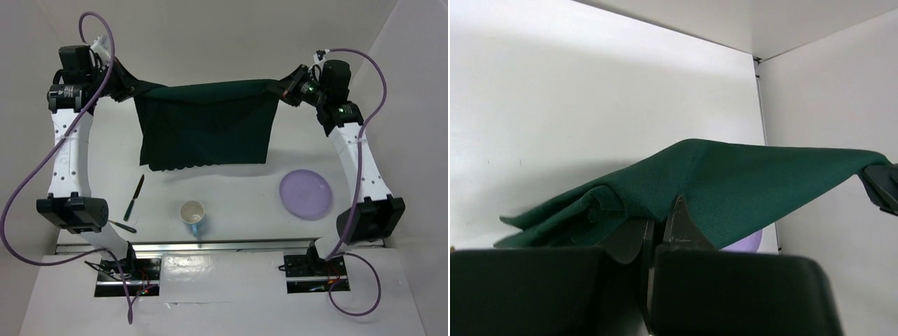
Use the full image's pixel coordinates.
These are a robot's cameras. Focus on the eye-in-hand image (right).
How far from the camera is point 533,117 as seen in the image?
0.466 meters

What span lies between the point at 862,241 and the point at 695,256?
3.075 ft

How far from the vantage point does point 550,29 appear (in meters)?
0.495

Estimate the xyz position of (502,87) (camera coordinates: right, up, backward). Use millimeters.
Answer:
(-277, 133, -439)

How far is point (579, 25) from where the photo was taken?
53.2 cm

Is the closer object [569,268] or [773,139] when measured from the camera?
[569,268]

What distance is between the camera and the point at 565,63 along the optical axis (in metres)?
0.507

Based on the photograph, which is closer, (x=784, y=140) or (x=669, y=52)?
(x=669, y=52)

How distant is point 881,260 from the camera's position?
0.749 m

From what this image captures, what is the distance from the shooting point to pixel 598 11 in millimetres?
560

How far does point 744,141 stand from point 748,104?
0.125 metres

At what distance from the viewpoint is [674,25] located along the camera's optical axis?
0.682 metres

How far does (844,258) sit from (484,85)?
98.3cm

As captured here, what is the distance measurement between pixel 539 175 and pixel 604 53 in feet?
0.917

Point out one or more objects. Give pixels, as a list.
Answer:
- cloth [730, 181]

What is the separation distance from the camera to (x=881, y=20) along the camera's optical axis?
707 mm

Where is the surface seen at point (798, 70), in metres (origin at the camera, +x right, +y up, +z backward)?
(0.401, 0.324, -0.881)

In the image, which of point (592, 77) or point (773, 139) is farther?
point (773, 139)
